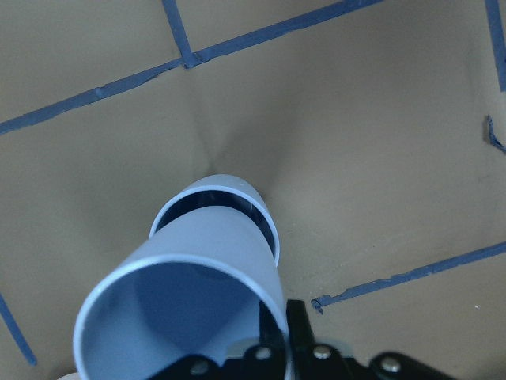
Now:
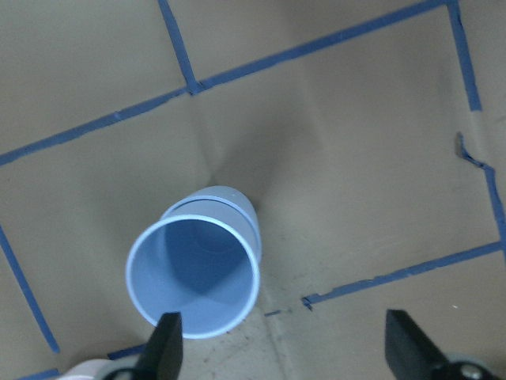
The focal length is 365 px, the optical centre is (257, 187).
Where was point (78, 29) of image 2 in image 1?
out of view
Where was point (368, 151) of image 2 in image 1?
[388, 135]
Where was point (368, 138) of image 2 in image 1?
[388, 121]
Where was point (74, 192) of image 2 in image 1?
[50, 183]
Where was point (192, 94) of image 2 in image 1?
[187, 68]
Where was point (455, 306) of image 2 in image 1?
[477, 306]
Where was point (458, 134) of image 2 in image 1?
[487, 117]
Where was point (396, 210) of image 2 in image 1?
[417, 201]
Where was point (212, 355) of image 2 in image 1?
hidden
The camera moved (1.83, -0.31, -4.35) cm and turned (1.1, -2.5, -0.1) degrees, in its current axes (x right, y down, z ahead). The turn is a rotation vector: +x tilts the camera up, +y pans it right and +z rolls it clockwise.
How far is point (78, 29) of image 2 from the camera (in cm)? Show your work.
In image 1: out of view, so can't triangulate
Depth by eye ≈ 33.8 cm
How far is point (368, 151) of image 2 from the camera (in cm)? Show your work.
In image 1: (388, 135)
Lens distortion: small
With the camera's turn undone = (388, 135) rotated by (-1.1, 2.5, 0.1) degrees = (406, 142)
Shift in x = 406 − 368 = 38 px
Pixels from centre = 406 − 257 = 149 px
Depth = (focal length × move right − pixels from centre × move ahead) ÷ shift = (365 × 1.83 − 149 × (-4.35)) ÷ 38 = (667.95 − (-648.15)) ÷ 38 = 1316.1 ÷ 38 = 34.6 cm
